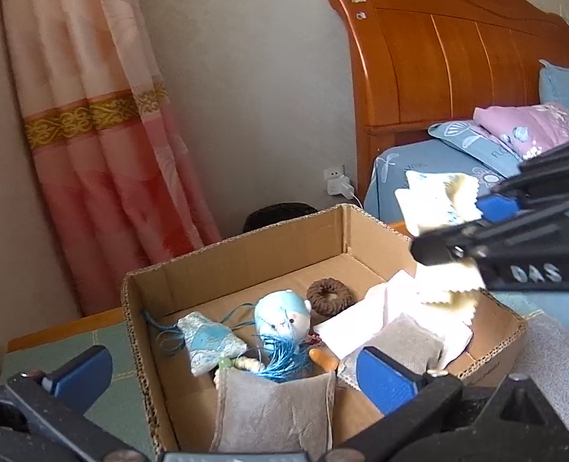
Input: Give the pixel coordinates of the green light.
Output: Can't see any green light.
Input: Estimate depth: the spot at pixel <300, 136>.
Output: About 1248 millimeters.
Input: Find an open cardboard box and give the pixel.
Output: <238, 254>
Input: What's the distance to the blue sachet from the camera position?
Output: About 278 millimeters.
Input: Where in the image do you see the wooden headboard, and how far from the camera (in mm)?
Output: <440, 57>, 1136 millimeters
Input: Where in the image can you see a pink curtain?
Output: <107, 148>
